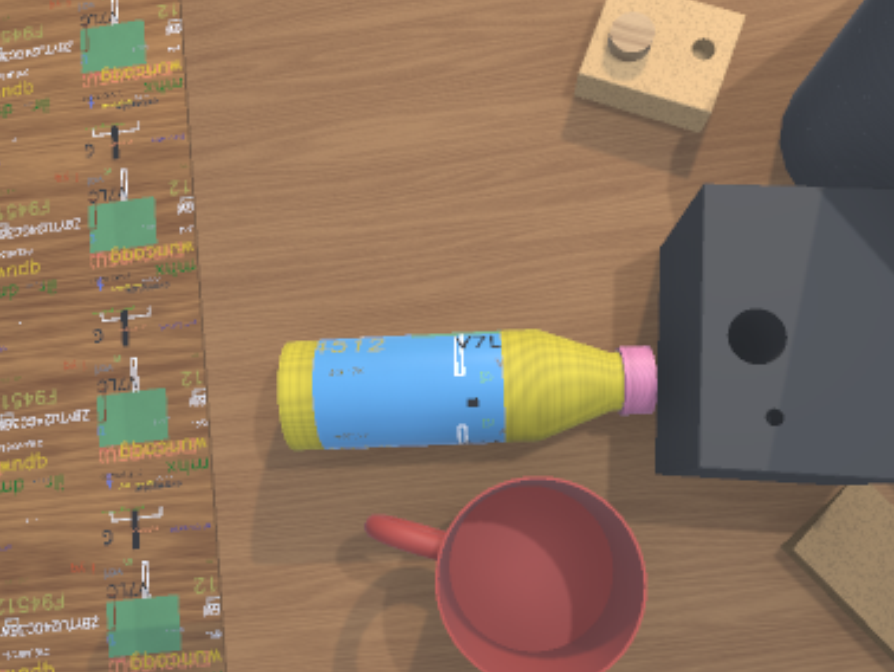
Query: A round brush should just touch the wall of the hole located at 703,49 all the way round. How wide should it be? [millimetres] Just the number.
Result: 11
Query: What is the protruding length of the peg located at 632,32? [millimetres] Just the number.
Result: 8
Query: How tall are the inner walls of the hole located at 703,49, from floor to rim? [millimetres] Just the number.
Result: 9
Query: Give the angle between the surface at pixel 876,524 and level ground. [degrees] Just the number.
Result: 16
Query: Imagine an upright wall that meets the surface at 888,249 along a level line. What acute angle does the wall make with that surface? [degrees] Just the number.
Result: 90
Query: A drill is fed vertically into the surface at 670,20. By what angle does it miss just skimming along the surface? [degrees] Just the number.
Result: 90
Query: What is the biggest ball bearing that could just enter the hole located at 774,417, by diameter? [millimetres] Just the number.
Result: 7
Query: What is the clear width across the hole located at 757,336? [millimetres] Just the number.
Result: 22
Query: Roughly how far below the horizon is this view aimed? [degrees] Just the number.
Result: 77
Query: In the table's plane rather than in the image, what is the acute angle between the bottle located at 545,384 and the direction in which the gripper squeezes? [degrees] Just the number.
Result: 2
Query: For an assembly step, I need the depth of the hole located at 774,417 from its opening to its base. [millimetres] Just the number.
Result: 12
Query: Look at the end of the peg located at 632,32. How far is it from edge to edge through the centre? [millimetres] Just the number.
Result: 20
